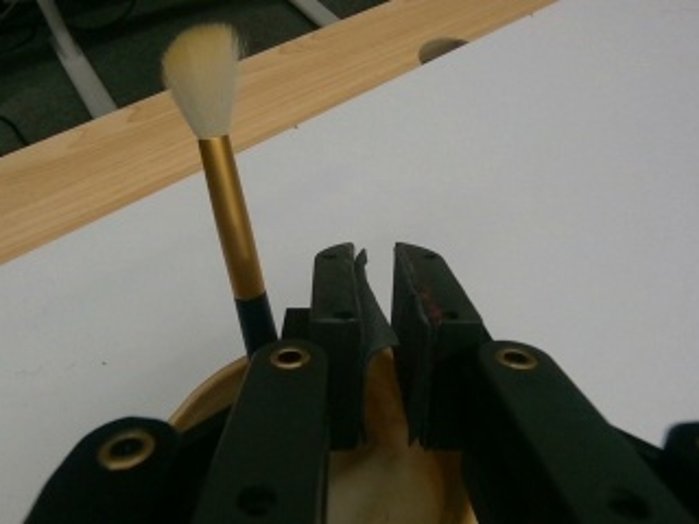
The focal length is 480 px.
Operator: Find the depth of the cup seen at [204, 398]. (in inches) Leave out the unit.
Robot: 3.6
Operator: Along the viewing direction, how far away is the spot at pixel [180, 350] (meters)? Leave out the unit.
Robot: 0.199
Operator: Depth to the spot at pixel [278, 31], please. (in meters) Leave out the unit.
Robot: 1.521
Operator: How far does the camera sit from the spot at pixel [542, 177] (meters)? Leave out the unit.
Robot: 0.265
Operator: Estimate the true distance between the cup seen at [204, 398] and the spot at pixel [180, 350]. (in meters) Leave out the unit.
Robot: 0.117
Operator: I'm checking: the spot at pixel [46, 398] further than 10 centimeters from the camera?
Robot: yes
